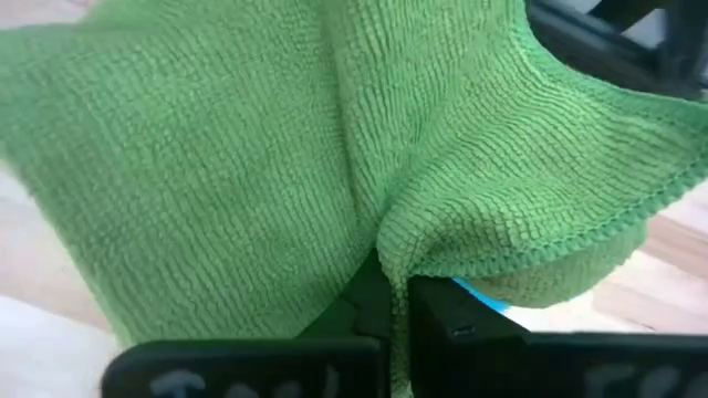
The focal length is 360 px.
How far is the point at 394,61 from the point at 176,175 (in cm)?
6.9

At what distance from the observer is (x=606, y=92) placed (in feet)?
0.338

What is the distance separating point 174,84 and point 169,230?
40 millimetres

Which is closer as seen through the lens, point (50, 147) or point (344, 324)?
point (344, 324)

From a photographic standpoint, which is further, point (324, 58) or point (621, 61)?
point (621, 61)

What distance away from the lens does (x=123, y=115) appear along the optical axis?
0.305 ft

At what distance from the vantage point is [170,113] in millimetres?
97

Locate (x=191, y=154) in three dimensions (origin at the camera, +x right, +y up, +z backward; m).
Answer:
(-0.045, 0.013, -0.098)

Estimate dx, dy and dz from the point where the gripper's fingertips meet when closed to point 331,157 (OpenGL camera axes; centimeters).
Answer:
(-1.8, 3.2, 0.0)

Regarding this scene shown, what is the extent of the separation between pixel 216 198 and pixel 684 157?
120 mm

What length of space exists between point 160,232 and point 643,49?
281 millimetres

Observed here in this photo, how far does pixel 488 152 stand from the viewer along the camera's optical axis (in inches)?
4.03

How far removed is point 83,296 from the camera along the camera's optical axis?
143 mm

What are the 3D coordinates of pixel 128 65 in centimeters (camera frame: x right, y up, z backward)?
(-6.1, 3.6, -9.5)

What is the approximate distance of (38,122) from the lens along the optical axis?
8.7cm

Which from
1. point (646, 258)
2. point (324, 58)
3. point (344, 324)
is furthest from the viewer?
point (646, 258)

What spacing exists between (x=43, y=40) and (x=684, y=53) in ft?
0.982

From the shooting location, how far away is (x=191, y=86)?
101mm

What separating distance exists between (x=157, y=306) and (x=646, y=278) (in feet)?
0.775

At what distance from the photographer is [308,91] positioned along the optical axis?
11.1 cm

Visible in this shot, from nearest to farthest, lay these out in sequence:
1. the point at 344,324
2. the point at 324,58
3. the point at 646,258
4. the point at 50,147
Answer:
1. the point at 344,324
2. the point at 50,147
3. the point at 324,58
4. the point at 646,258

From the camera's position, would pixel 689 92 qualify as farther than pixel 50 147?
Yes

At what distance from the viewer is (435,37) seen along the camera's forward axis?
10.8 cm

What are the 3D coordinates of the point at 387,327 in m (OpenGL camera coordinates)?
(0.006, -0.022, -0.062)

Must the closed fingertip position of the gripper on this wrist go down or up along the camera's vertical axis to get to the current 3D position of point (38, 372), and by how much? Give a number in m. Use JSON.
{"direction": "down", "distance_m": 0.047}

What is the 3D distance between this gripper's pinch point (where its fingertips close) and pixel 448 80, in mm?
59

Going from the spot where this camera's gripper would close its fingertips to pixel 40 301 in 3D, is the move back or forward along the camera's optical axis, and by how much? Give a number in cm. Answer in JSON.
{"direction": "forward", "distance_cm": 3.0}
